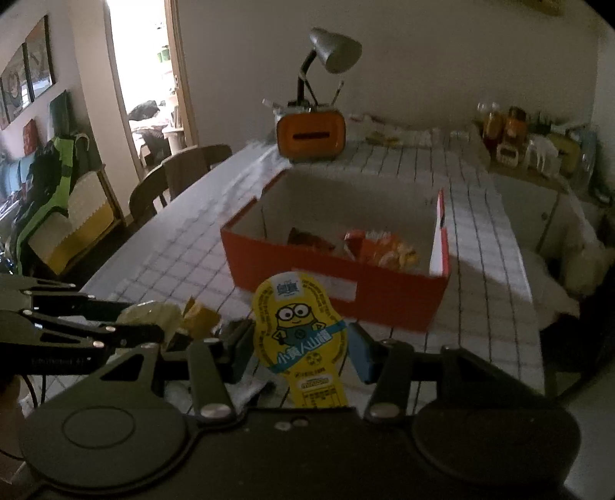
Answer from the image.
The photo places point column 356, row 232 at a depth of 42.4 cm.
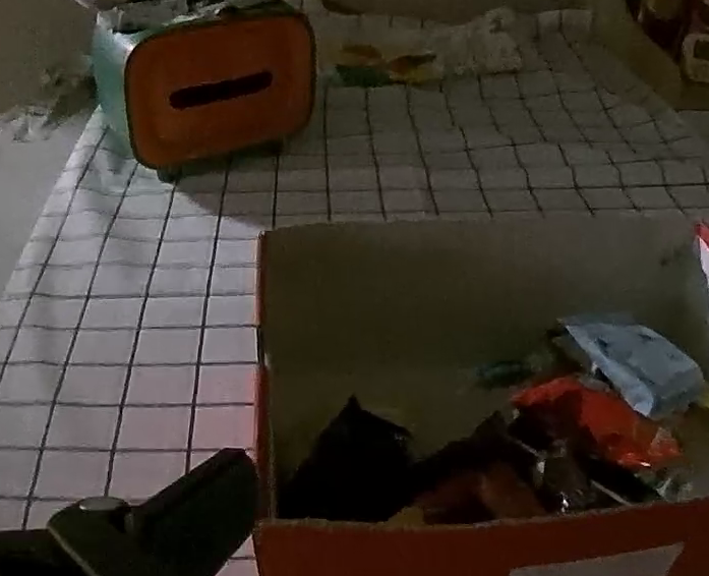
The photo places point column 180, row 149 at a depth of 67.8 cm.
